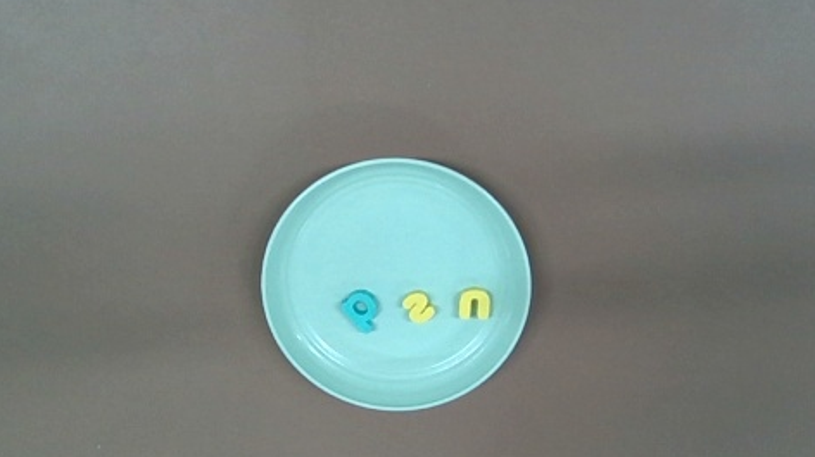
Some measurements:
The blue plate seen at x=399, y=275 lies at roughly 0.512 m from the camera.
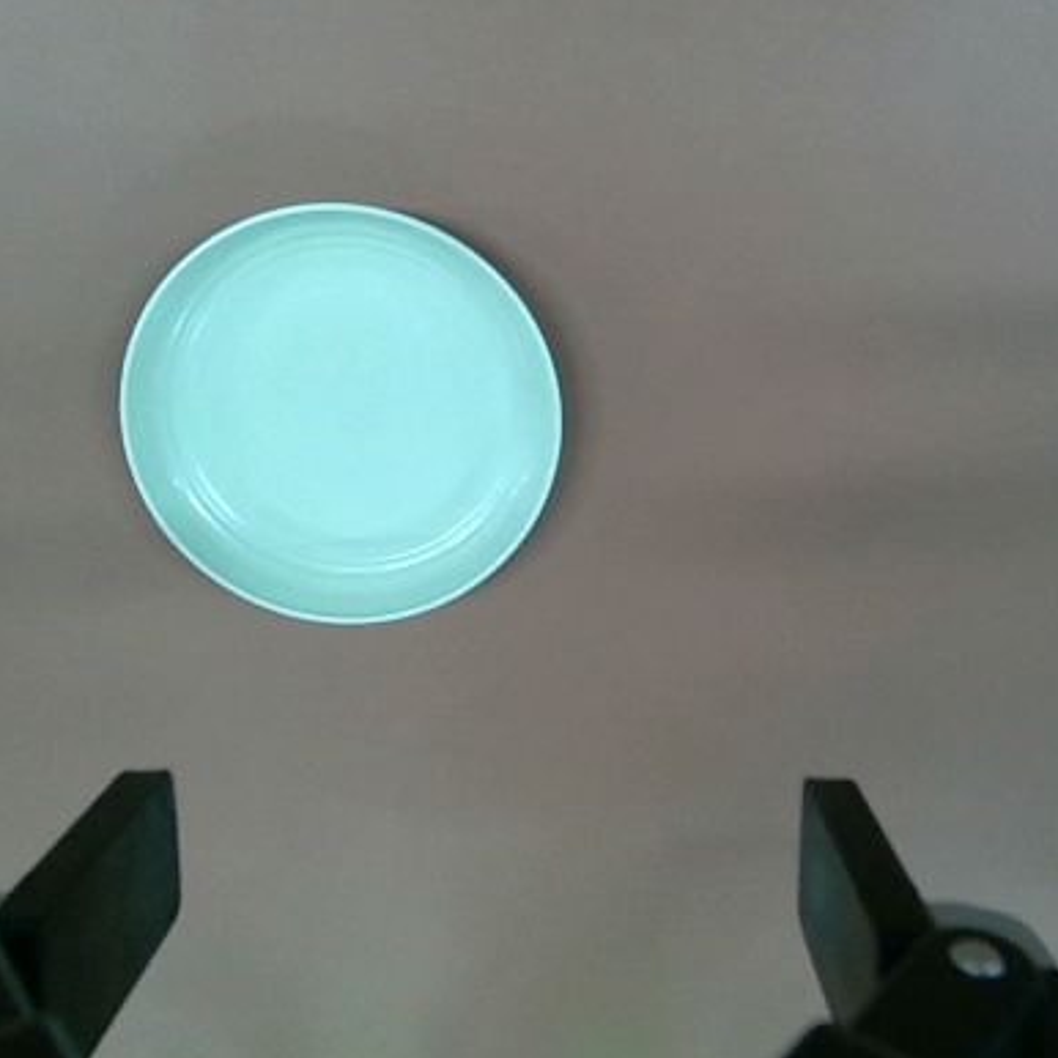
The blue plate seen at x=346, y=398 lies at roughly 0.500 m from the camera.
